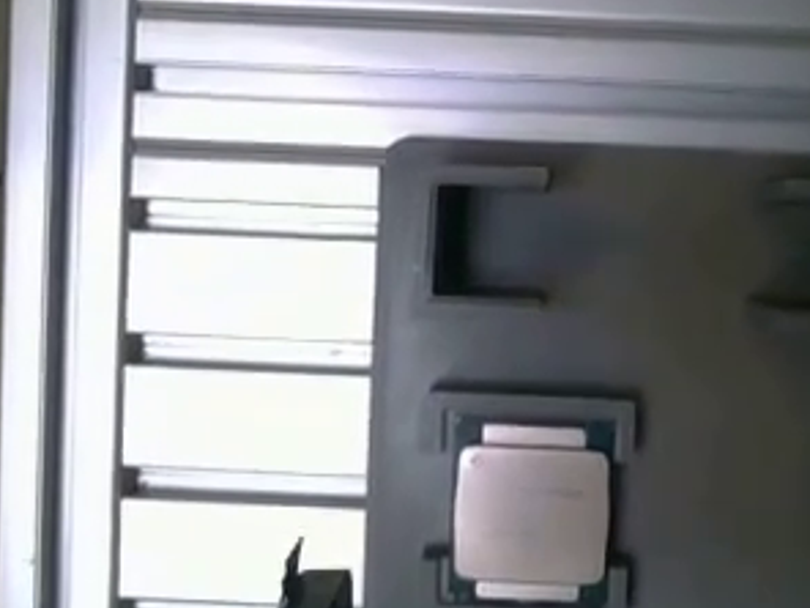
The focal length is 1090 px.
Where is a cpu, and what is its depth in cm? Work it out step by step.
Position in the image: (524, 516)
Opposite edges: (528, 600), (536, 425)
Span in the image = sqrt((536 - 528)^2 + (600 - 425)^2) = 175 px
Real span ≈ 5.0 cm
Distance from the camera = focal length * real span / span in the image = 1090 * 5.0 / 175 = 31.1 cm
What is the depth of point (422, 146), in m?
0.312
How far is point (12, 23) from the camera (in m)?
0.313
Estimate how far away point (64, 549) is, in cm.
32.0
